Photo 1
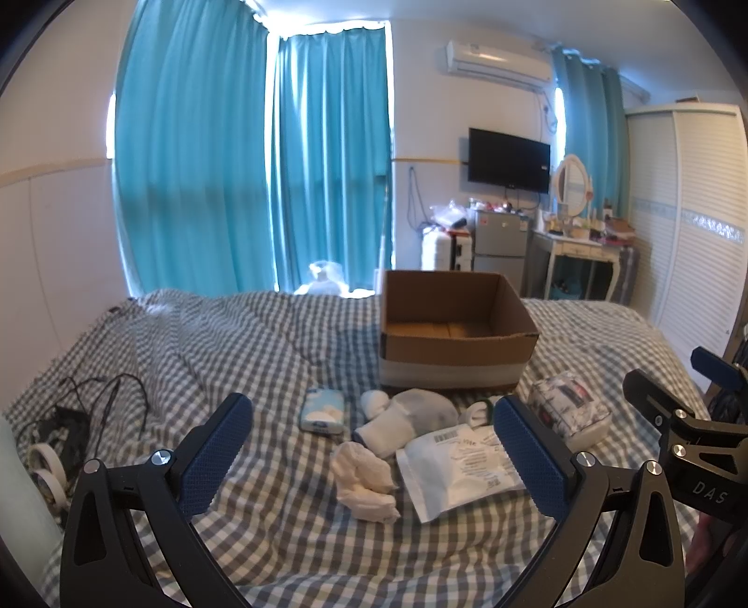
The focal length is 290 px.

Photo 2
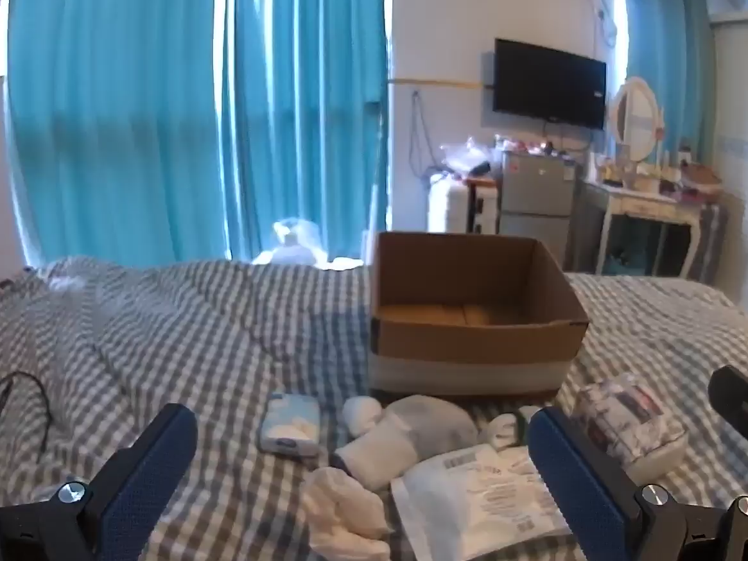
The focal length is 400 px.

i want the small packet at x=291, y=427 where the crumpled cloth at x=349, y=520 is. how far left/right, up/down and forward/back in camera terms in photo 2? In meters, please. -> 0.055 m right, 0.035 m down and 0.103 m back
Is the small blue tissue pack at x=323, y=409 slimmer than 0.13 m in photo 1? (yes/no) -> yes
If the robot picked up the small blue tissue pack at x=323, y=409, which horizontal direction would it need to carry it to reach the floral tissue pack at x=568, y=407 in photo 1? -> right
